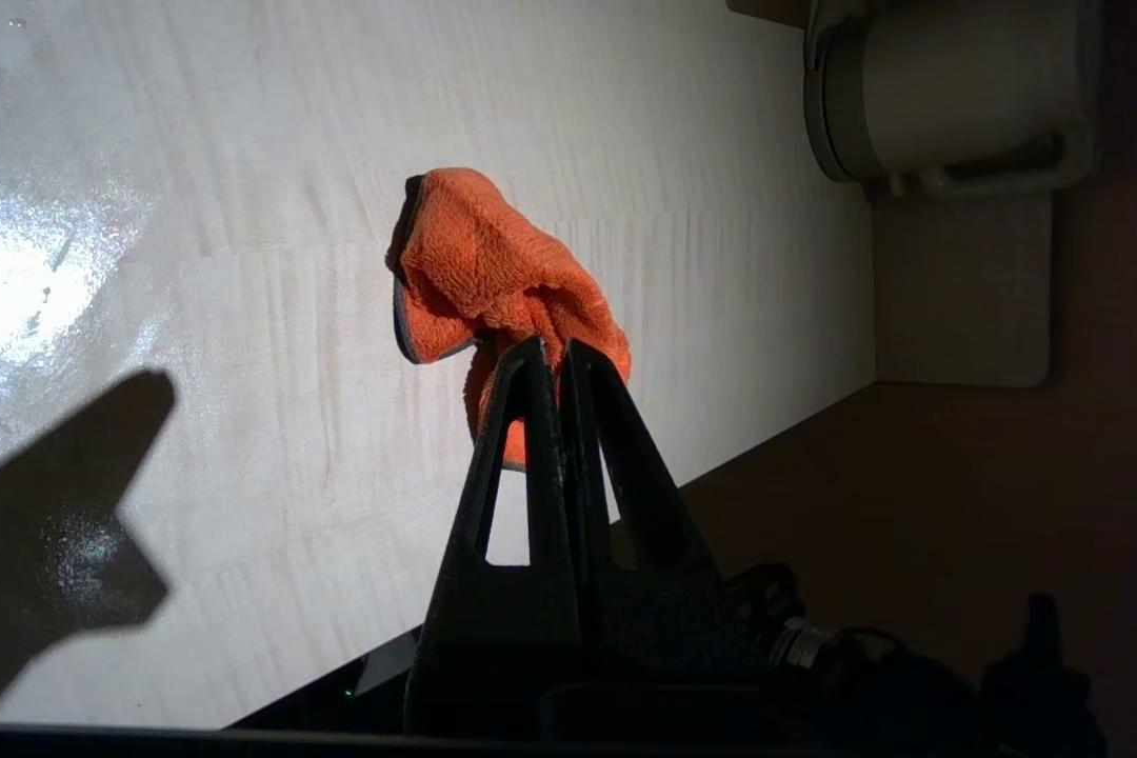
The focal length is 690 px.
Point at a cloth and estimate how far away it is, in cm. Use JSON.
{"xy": [491, 263], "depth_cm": 30.7}
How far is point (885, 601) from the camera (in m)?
0.797
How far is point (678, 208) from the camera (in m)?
0.505
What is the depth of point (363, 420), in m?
0.335
